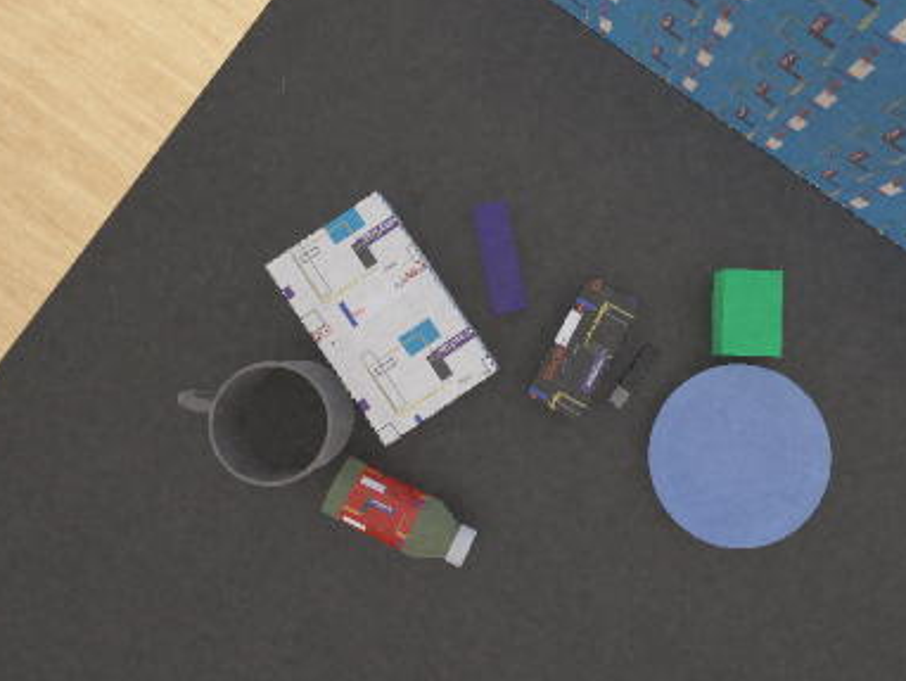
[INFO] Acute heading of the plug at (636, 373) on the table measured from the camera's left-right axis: 54°
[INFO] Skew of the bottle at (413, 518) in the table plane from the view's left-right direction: 26°
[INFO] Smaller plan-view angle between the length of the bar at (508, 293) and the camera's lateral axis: 78°
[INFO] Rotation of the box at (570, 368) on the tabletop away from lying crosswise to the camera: 62°
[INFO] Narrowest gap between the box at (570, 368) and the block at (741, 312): 6.2 centimetres
